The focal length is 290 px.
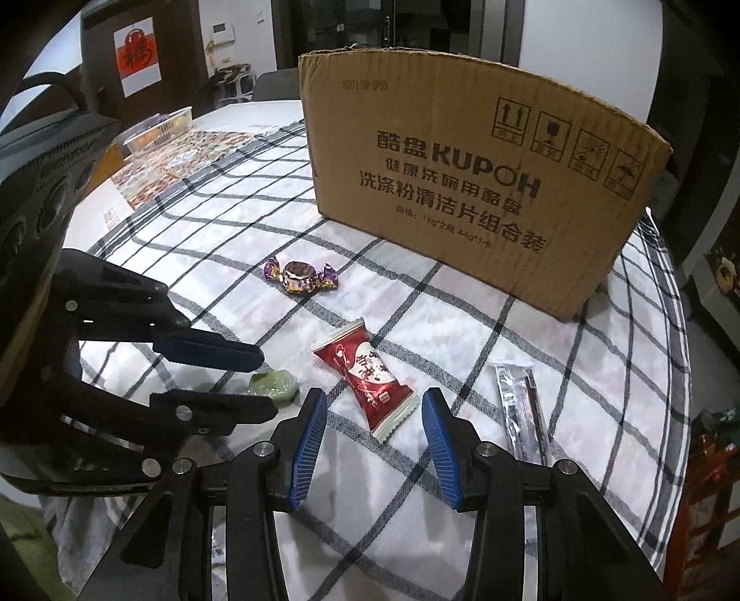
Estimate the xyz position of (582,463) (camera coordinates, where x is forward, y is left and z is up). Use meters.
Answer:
(0.120, -0.124, -0.087)

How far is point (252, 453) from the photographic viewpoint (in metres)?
0.073

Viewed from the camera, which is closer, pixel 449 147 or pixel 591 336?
pixel 449 147

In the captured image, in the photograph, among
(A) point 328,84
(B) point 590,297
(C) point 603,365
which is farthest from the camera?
(B) point 590,297

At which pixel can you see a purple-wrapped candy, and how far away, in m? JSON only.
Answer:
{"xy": [301, 278], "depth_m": 0.186}

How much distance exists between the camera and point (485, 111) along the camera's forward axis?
107mm

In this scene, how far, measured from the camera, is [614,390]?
0.144m

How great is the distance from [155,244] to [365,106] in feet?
0.888

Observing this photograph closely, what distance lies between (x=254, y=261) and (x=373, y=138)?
13.5 centimetres

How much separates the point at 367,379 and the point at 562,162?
0.149 metres

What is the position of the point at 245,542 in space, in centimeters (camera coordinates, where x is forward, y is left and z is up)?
(4.2, 2.8, -4.8)

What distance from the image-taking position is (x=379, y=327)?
18.0cm

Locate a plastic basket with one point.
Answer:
(162, 127)

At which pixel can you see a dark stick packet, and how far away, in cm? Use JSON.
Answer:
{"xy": [521, 416], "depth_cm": 13.0}

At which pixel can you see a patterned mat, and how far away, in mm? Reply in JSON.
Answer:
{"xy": [185, 157], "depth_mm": 429}

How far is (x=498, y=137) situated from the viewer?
0.115 metres

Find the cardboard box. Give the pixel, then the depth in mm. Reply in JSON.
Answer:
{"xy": [463, 185], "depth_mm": 150}

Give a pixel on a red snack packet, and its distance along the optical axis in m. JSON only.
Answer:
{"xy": [366, 375], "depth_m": 0.141}

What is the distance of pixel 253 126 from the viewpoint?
49.8cm

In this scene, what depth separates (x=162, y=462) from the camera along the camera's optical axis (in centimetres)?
7.0

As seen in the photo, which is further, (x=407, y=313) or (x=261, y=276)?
(x=261, y=276)

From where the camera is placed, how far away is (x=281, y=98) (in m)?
0.708

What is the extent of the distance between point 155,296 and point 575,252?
23.6 cm
